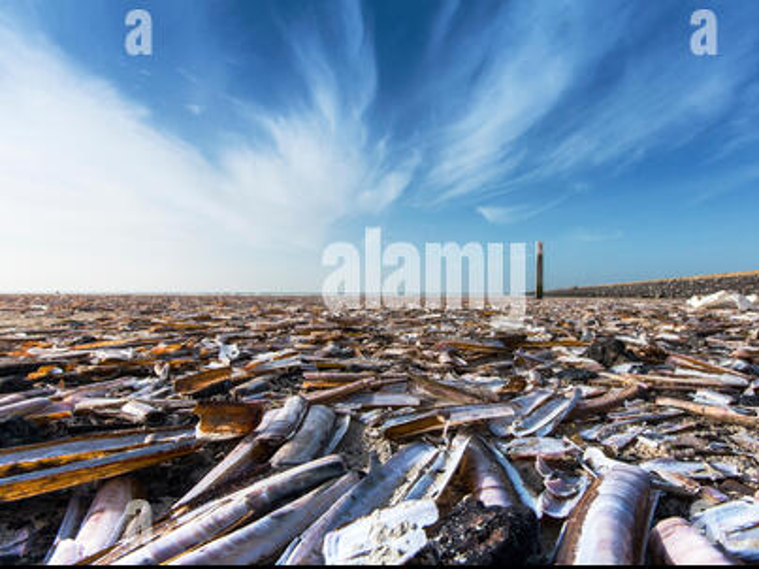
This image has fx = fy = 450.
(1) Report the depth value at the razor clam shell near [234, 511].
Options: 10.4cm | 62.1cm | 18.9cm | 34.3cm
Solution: 18.9cm
